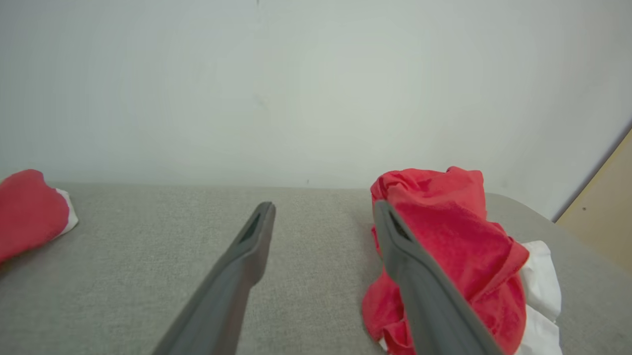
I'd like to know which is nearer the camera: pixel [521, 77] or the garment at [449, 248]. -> Pretty sure it's the garment at [449, 248].
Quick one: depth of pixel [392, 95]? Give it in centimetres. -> I'd say 56.0 cm.
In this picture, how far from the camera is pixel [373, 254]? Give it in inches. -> Estimated at 9.8 in.
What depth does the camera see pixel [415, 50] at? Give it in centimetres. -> I'd estimate 51.9 cm.
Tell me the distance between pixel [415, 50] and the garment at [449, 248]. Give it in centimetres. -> Somewhere around 47.6 cm.
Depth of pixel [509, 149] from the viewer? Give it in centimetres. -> About 81.6 cm from the camera.
